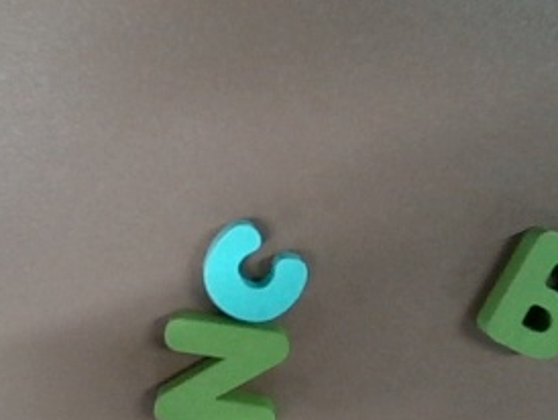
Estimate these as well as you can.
distance camera to the spot at (60,335) = 20.2 centimeters
distance camera to the spot at (98,235) = 19.9 centimeters
distance camera to the spot at (78,58) = 19.1 centimeters
